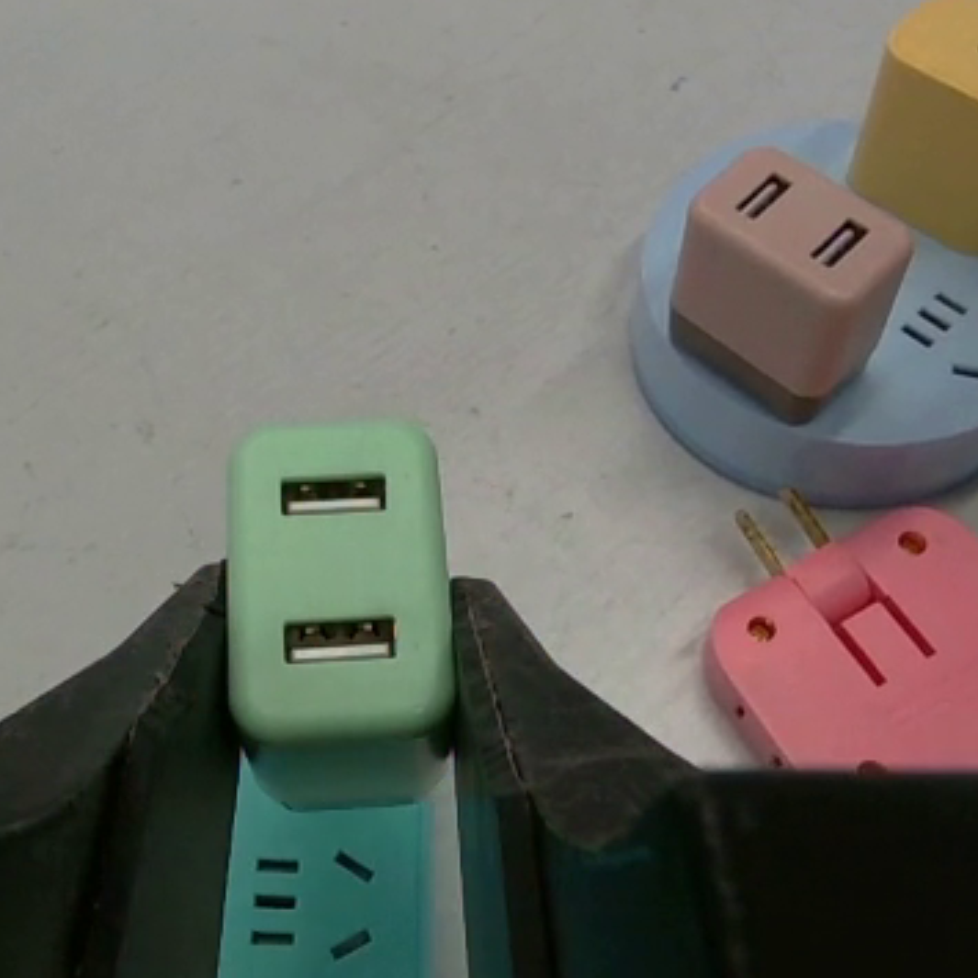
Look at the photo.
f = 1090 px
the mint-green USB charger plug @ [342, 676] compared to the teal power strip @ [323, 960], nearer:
the mint-green USB charger plug
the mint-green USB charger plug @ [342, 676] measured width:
25 mm
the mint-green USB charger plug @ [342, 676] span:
48 mm
